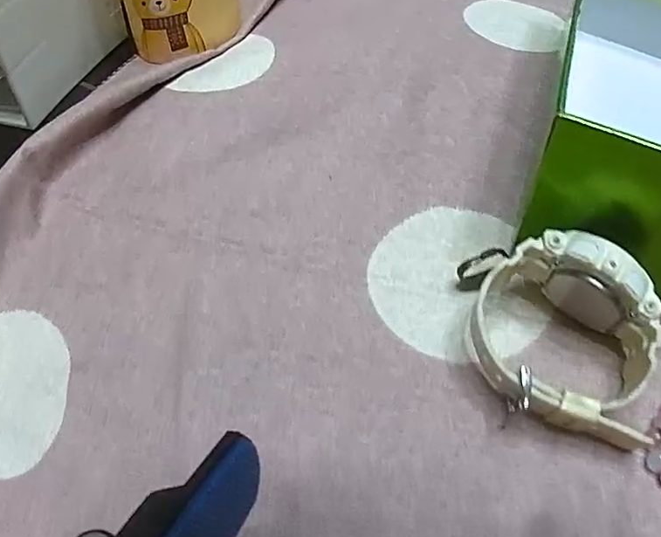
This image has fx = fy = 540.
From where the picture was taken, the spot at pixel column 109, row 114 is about 0.26m away.
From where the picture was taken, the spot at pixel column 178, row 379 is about 0.18m away.
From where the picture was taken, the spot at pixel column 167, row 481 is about 0.16m away.
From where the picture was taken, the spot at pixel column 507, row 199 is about 0.22m away.
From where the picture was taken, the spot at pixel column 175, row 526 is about 0.08m away.
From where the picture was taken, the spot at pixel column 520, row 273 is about 0.18m away.
